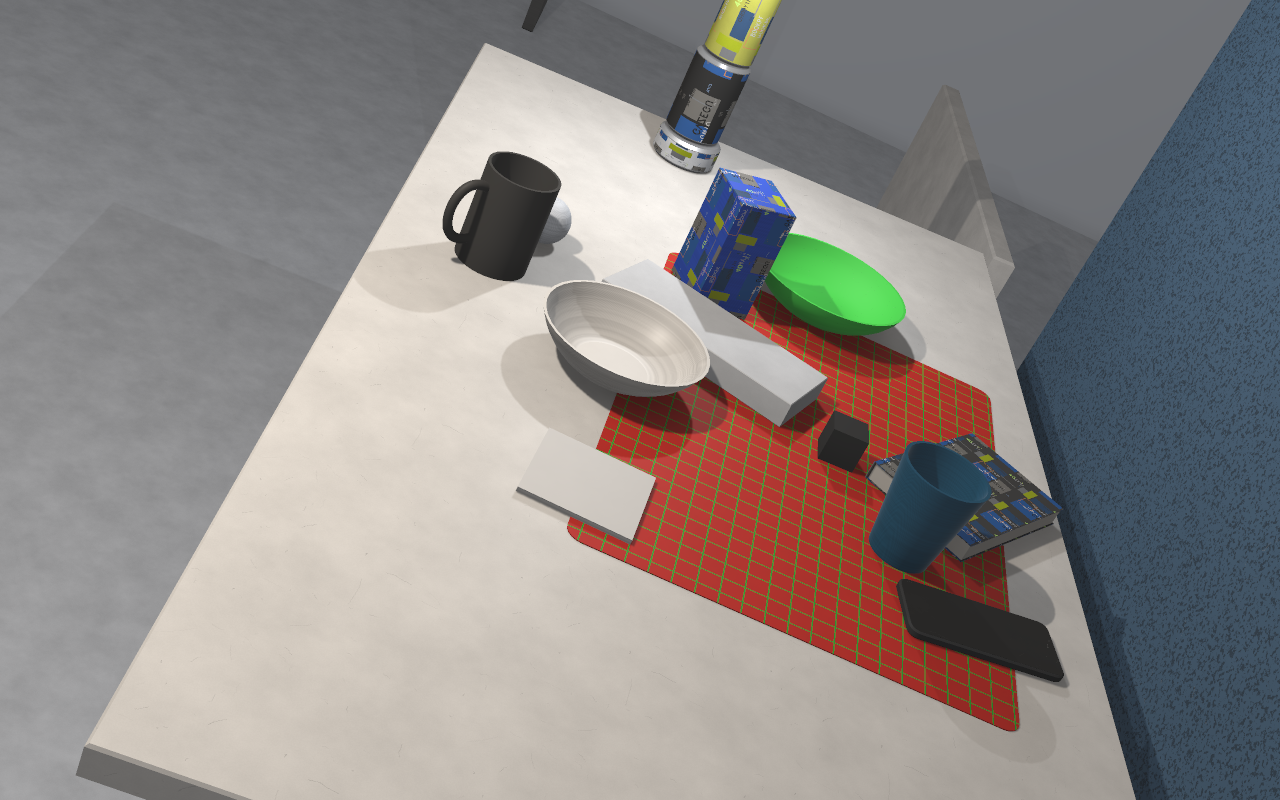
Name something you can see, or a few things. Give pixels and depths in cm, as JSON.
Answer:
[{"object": "bowl", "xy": [833, 288], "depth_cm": 179.4}, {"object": "block", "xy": [843, 441], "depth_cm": 145.4}]

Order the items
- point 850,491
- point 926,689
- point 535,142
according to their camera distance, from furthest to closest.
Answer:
point 535,142, point 850,491, point 926,689

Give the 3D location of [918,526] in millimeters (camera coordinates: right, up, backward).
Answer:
(245, -112, -1327)

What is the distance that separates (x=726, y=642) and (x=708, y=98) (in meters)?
0.922

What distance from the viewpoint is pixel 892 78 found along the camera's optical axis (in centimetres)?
475.6

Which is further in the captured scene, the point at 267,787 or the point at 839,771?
the point at 839,771

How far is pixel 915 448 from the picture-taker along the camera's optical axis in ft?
4.463

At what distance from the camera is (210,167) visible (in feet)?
9.842

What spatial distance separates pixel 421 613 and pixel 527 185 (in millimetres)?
594

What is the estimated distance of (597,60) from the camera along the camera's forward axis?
4414 mm

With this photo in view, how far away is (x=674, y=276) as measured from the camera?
1.604m

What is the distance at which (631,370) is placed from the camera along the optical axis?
4.773 feet

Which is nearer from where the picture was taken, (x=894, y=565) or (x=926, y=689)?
(x=926, y=689)

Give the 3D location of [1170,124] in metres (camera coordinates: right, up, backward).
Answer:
(1.648, 0.856, -4.675)

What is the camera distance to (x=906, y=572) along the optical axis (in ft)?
4.463

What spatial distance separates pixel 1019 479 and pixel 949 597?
26.1 centimetres

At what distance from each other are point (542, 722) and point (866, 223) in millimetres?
1182

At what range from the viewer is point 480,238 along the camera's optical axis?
1.488 m
